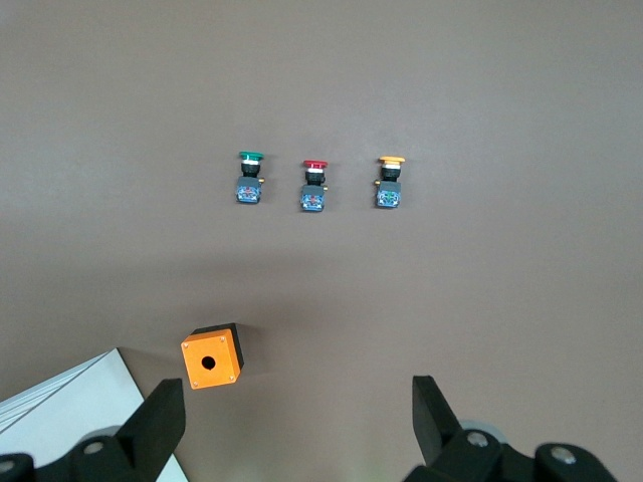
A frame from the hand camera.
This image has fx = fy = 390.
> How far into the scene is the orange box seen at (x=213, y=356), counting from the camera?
The orange box seen at (x=213, y=356) sits about 59.5 centimeters away.
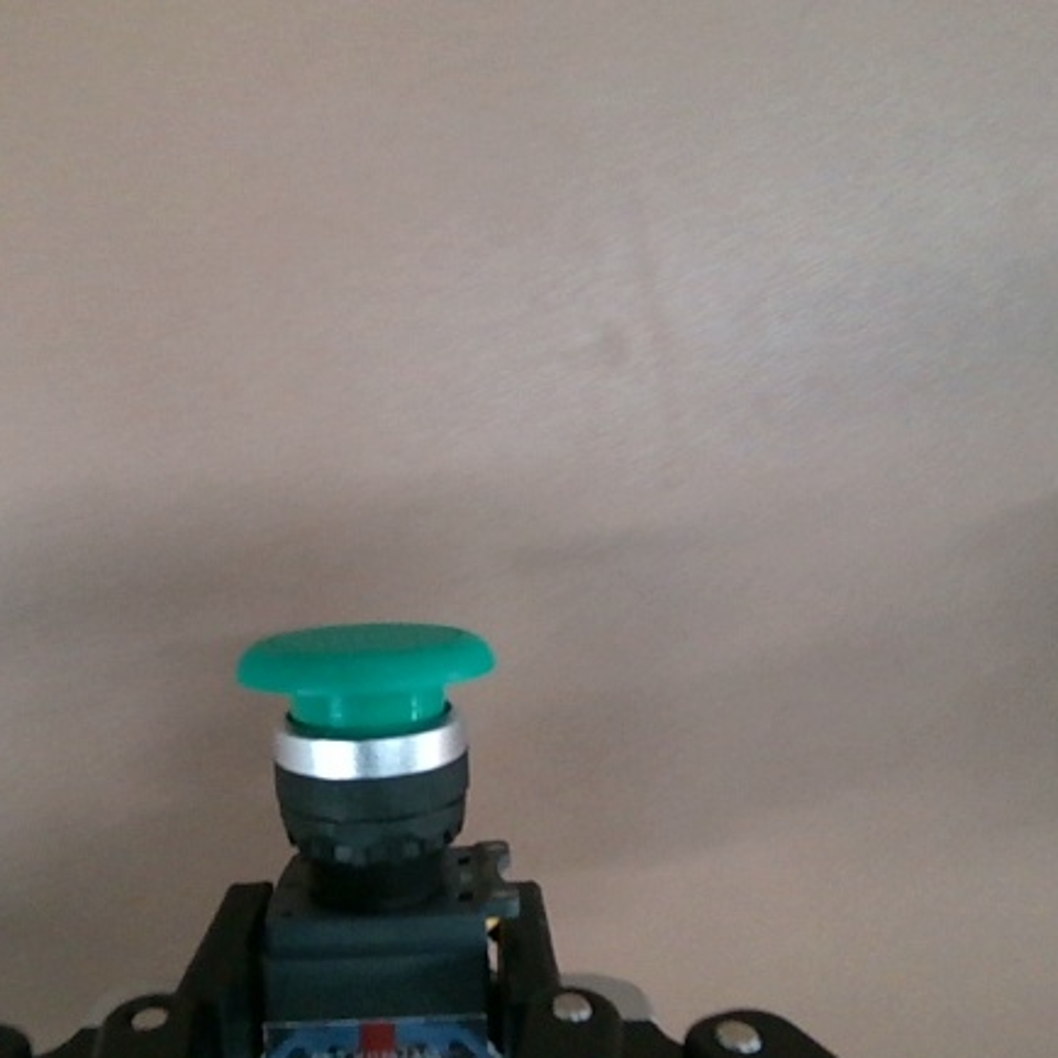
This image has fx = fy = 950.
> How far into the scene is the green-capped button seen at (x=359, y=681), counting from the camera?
The green-capped button seen at (x=359, y=681) sits about 13.3 centimeters away.
